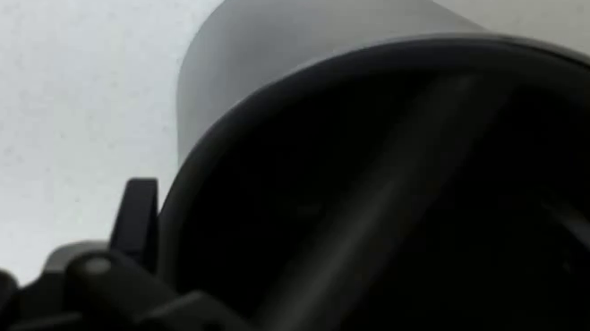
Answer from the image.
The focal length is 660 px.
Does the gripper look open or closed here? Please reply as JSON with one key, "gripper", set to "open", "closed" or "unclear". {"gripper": "unclear"}
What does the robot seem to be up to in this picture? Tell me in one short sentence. The camera is right up close to a dark, round-rimmed object, but the exact task isn't clear.
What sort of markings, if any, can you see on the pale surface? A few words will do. Faint, fine speckles
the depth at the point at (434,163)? 20.5 centimeters from the camera.
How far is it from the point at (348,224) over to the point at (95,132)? Around 18.6 centimeters.
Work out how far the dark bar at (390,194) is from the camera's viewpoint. 20.8 centimeters from the camera.
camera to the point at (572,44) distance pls I'd estimate 38.3 centimeters.
